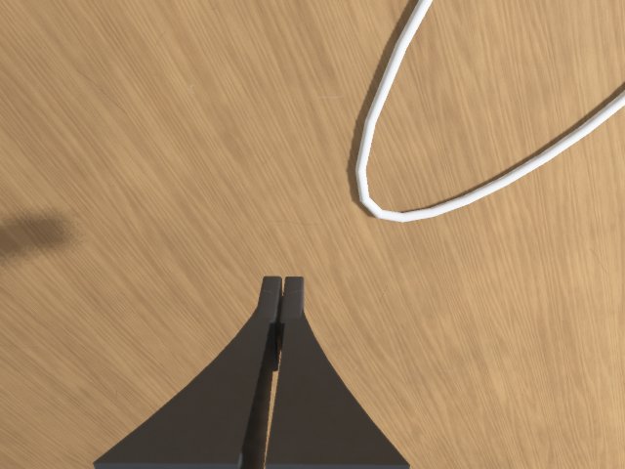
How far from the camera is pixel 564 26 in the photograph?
0.636 ft

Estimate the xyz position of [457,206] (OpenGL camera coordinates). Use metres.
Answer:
(0.088, 0.017, -0.232)

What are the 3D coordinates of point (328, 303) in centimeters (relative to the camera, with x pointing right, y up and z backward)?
(1.1, -4.9, -27.1)

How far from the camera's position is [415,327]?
0.28 m

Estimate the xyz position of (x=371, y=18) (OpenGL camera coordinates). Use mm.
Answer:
(29, 107, -190)

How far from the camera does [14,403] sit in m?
0.31

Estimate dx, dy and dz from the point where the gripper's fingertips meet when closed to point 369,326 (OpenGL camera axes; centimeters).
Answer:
(5.2, -4.5, -14.6)

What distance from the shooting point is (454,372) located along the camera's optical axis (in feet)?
1.01

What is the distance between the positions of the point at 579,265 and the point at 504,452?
0.21 meters

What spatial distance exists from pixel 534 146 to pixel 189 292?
236 mm

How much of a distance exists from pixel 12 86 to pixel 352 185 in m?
0.19

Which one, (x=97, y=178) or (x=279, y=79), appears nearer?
(x=279, y=79)

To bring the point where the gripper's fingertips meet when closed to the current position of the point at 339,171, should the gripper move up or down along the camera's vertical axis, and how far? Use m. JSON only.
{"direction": "up", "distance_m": 0.060}

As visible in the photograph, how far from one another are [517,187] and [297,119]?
140 mm

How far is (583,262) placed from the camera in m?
0.26

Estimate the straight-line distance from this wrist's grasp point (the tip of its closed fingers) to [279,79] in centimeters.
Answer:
12.4

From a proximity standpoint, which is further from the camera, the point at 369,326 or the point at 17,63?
the point at 369,326

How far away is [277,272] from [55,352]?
7.15 inches

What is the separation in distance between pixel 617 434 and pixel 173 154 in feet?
1.46

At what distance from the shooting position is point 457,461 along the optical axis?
1.188ft

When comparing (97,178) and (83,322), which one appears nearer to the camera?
(97,178)

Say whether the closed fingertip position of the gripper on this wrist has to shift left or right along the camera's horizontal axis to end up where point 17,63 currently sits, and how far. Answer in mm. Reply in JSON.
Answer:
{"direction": "left", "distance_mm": 140}

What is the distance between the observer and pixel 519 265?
0.26 meters

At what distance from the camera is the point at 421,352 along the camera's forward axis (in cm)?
29.5

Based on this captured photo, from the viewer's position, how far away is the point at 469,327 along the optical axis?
0.28 m
